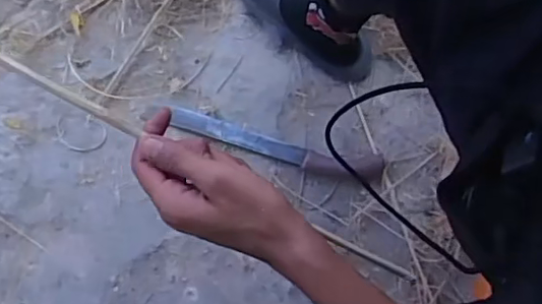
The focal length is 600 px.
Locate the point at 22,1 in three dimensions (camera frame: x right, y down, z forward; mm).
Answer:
(-467, -283, 1126)

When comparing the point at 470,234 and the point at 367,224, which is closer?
the point at 470,234

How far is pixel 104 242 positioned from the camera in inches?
40.03

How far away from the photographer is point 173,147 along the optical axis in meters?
0.435

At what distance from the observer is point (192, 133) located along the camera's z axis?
103.8 cm

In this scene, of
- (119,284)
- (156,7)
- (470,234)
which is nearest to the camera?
(470,234)

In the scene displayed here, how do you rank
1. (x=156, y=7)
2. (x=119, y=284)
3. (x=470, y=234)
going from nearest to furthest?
(x=470, y=234) → (x=119, y=284) → (x=156, y=7)

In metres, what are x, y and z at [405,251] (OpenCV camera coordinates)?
(0.226, 0.168, 1.004)

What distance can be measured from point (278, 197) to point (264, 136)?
1.999ft

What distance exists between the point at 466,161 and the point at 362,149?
20.02 inches

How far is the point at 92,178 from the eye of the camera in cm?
103.7

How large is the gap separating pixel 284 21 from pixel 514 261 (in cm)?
67.1

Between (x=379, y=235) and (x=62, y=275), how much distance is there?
539mm

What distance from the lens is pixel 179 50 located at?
1.086 m

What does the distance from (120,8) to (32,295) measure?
1.734 ft

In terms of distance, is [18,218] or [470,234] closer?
[470,234]

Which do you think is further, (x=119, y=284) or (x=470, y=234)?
(x=119, y=284)

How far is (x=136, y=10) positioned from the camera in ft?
3.636

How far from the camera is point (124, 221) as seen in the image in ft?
3.362

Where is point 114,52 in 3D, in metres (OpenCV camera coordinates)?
(-0.285, -0.182, 1.089)

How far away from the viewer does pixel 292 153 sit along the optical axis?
3.340ft

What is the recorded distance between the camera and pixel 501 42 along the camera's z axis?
621 mm

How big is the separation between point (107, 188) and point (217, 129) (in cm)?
21.4
